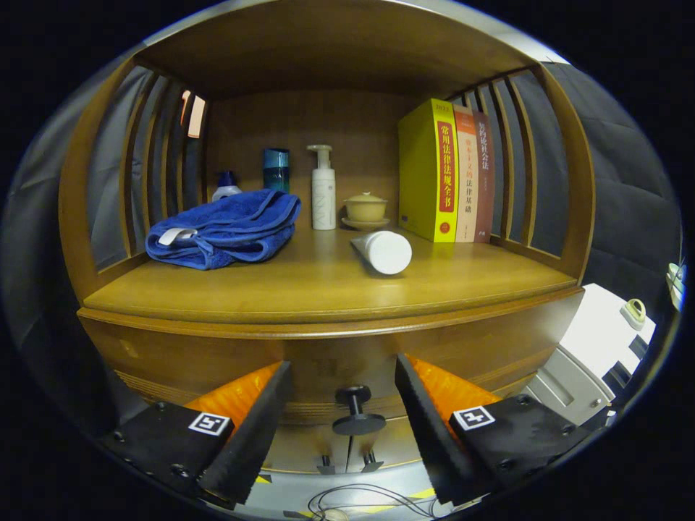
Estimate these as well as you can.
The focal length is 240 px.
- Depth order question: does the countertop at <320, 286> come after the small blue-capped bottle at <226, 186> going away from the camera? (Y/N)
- N
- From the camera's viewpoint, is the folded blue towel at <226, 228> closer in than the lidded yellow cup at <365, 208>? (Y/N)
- Y
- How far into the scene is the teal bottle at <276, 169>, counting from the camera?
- 392 mm
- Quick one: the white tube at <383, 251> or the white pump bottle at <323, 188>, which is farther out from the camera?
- the white pump bottle
